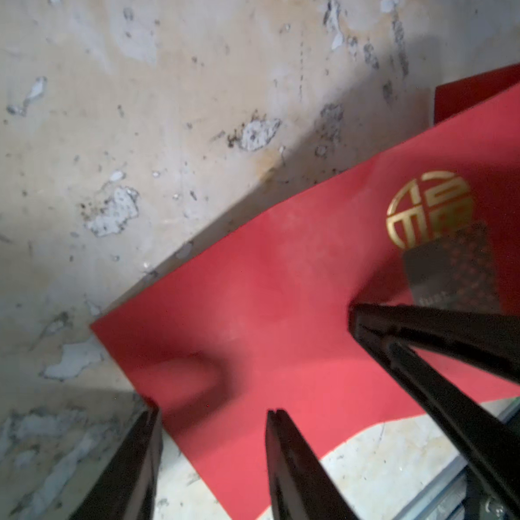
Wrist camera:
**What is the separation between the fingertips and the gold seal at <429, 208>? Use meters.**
0.102 meters

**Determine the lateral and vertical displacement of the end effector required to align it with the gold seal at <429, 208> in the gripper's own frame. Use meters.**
right 0.076 meters, up 0.054 meters

